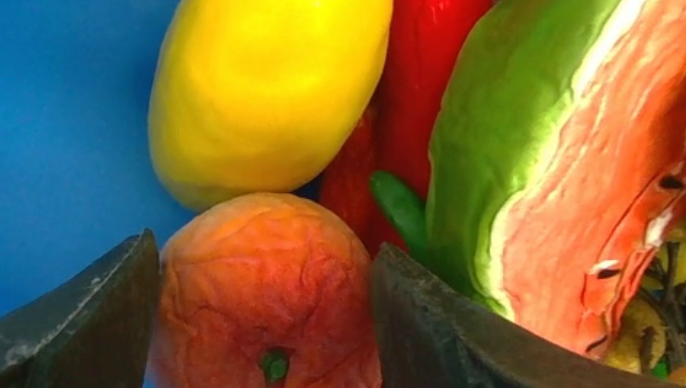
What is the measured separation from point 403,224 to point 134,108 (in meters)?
0.079

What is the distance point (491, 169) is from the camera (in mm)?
117

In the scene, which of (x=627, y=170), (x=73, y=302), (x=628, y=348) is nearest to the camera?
(x=73, y=302)

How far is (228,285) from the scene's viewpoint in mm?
126

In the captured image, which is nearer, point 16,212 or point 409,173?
point 16,212

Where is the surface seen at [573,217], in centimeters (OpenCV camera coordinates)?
(4.3, 0.4, 12.4)

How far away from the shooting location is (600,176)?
0.121m

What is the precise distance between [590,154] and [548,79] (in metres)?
0.017

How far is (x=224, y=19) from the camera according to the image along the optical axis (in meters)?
0.118

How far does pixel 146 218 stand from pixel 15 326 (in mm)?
90

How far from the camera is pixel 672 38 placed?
111 mm

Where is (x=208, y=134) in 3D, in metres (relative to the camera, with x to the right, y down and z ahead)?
(-0.029, -0.013, 0.130)

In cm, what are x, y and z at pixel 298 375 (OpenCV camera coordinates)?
(-1.0, 3.8, 13.4)

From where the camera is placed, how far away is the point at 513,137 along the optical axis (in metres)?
0.114

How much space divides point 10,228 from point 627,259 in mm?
129

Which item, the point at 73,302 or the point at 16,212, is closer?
the point at 73,302

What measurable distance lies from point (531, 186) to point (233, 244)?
5.8cm

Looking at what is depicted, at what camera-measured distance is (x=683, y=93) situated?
0.119 meters

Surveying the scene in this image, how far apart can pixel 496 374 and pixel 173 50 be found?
88 mm

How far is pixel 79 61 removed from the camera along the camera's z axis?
14.2 centimetres

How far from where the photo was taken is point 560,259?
12.9 centimetres

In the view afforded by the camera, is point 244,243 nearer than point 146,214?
Yes

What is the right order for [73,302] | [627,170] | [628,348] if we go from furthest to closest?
[628,348] > [627,170] > [73,302]
